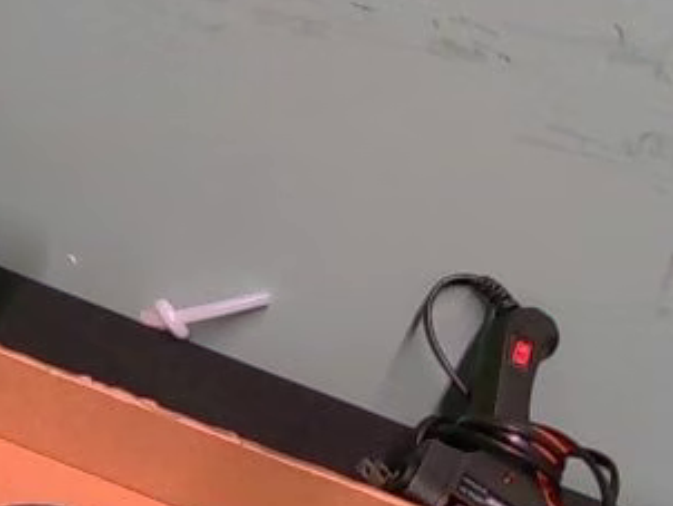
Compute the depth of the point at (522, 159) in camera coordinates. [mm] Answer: Approximately 355 mm.
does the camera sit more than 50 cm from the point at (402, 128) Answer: no
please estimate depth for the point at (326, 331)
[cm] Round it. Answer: It's about 41 cm away.
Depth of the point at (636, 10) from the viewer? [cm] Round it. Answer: About 32 cm from the camera.
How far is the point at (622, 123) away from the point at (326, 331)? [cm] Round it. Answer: About 16 cm.
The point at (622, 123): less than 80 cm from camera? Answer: yes
